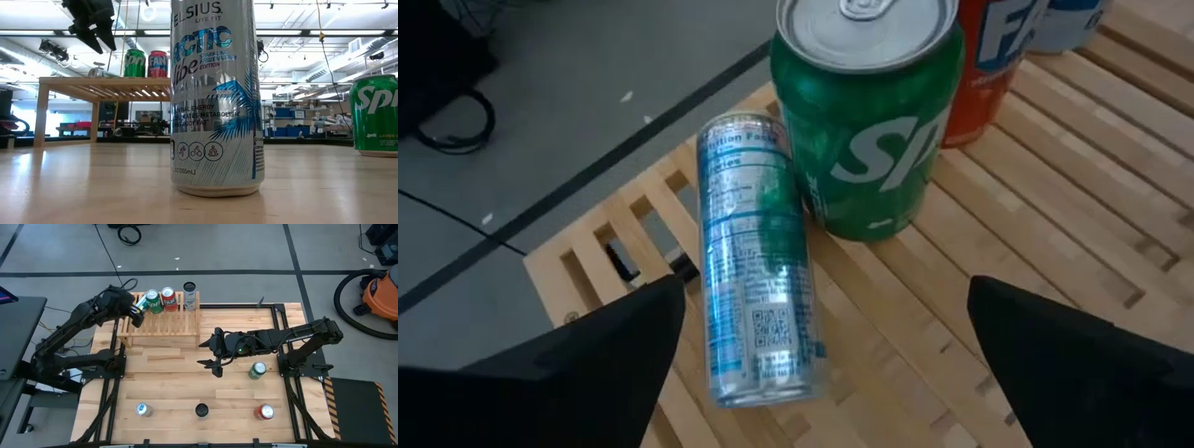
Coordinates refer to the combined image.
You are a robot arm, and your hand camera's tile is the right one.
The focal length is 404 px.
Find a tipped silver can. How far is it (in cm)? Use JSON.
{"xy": [756, 299], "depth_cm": 16.7}
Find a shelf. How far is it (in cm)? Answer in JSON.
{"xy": [1045, 162], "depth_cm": 22.5}
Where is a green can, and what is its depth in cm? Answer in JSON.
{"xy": [877, 113], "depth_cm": 11.9}
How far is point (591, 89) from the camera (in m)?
1.72
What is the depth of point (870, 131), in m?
0.12
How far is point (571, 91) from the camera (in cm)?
173.1
